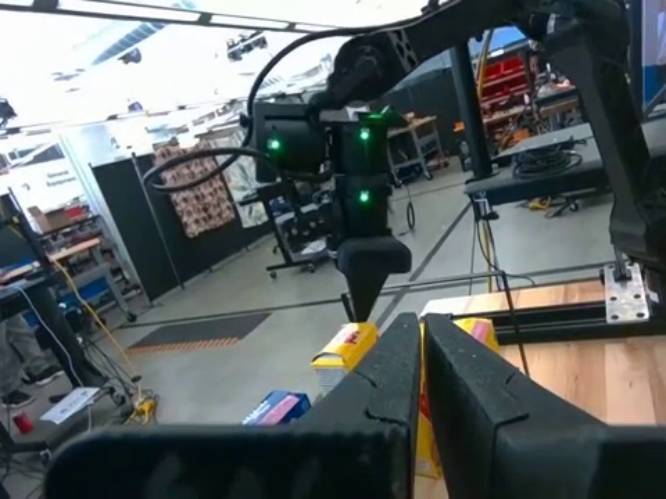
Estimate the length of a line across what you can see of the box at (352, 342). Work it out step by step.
Real size: about 7.8 cm
Endpoints: (318, 379), (371, 323)
Apparent size = sqrt((371 - 318)^2 + (379 - 323)^2) = 77 px
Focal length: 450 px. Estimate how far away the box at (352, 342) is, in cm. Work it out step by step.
Depth = focal length * real size / apparent size = 450 * 7.8 / 77 = 45.6 cm
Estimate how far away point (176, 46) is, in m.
5.00
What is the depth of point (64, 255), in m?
4.38
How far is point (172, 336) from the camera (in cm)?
397.0
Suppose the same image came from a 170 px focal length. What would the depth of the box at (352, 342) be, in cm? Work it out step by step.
Depth = focal length * real size / apparent size = 170 * 7.8 / 77 = 17.2 cm
